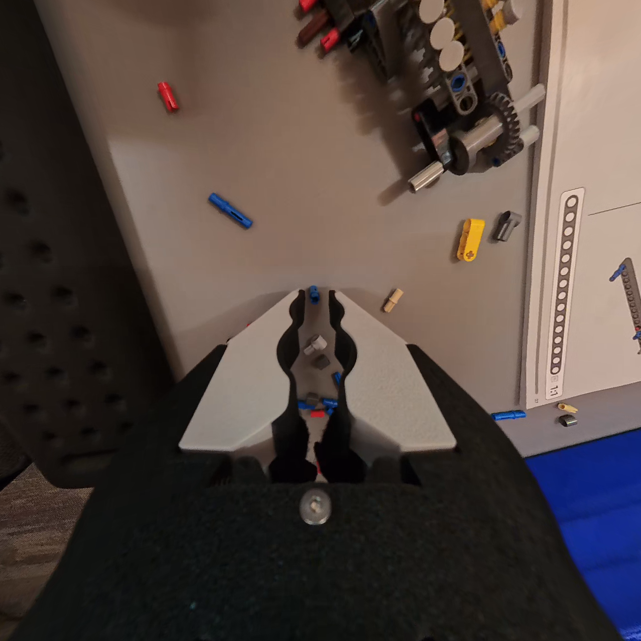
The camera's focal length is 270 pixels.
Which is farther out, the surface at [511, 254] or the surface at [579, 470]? The surface at [579, 470]
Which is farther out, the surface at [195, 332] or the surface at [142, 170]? The surface at [195, 332]
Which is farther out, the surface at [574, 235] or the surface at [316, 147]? The surface at [574, 235]
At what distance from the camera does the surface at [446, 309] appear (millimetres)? 176 millimetres
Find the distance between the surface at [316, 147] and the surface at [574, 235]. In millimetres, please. 161 millimetres
